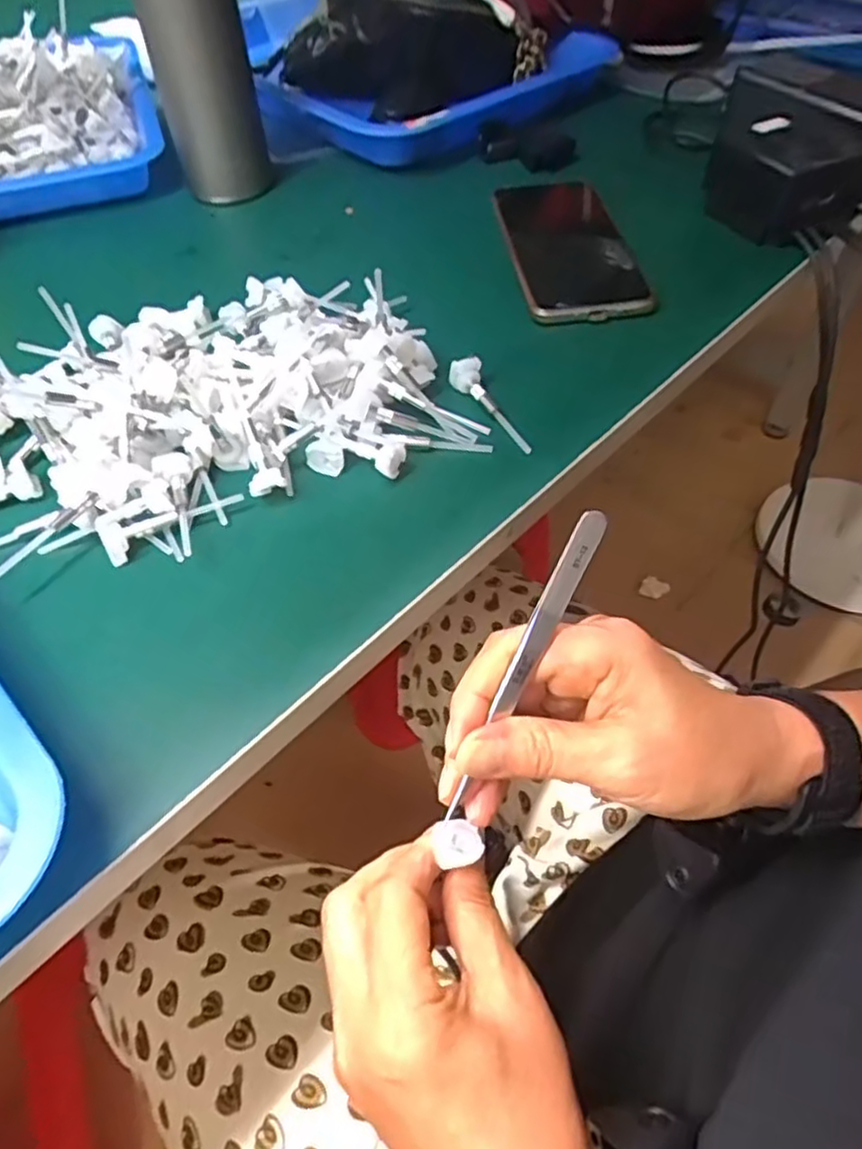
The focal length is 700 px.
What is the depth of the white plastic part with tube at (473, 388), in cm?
36.7
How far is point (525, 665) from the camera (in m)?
0.249
